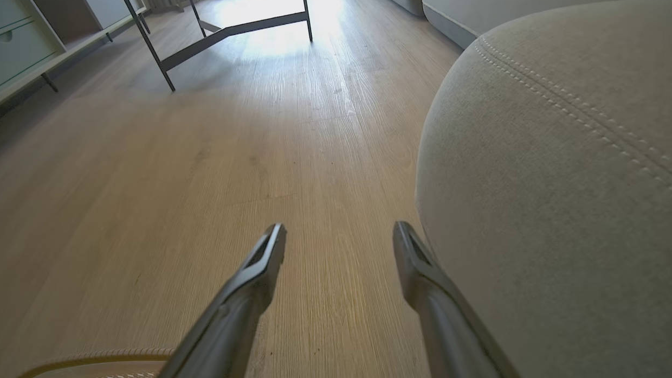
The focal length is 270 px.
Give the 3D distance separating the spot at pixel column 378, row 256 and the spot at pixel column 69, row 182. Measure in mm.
920 millimeters
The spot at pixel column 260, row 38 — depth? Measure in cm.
144.6 centimeters
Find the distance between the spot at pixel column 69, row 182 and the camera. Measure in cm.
76.5 centimeters
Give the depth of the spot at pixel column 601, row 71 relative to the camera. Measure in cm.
14.4 centimeters
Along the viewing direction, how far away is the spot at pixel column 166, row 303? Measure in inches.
18.2 inches
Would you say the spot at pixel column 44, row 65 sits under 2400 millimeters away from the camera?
Yes
